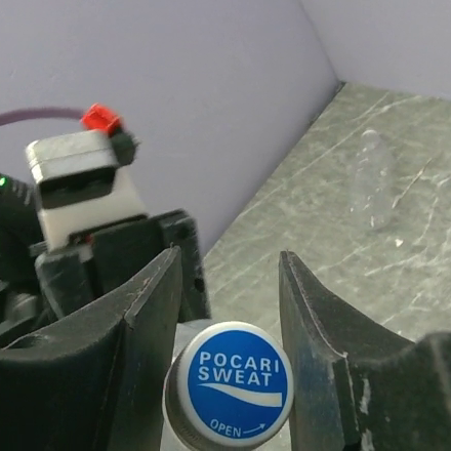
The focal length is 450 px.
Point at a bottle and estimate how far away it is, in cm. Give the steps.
Position in the image: (370, 195)
Opposite edges: (351, 179), (392, 179)
Apparent size = 392 - 351 = 41 px
Physical size ≈ 7.0 cm
Distance from the camera = focal length × physical size / apparent size = 450 × 7.0 / 41 = 76.8 cm
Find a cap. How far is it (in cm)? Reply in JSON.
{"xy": [228, 392], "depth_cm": 9.9}
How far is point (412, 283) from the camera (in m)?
0.609
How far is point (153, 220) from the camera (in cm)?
26.6
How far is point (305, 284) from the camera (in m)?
0.107
